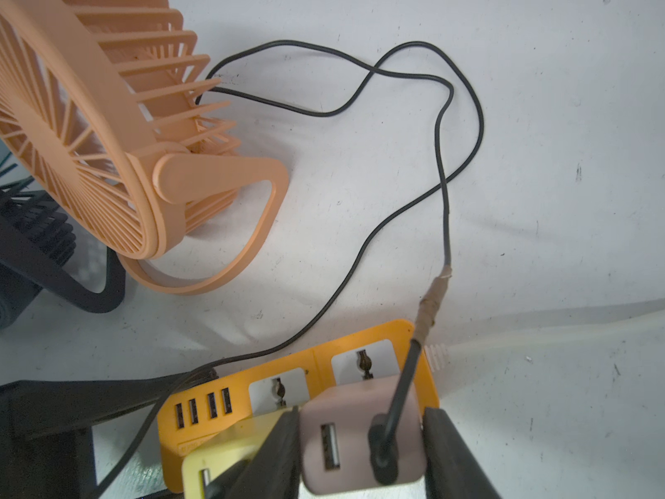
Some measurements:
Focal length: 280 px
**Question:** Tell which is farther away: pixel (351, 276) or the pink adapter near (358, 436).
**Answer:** pixel (351, 276)

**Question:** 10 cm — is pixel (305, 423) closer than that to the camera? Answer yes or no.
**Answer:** yes

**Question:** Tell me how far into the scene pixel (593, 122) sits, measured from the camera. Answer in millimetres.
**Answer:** 185

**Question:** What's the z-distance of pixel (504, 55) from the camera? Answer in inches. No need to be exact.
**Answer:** 8

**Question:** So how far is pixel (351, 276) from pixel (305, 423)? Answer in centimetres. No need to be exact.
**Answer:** 12

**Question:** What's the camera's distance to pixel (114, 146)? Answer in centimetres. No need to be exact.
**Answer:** 11

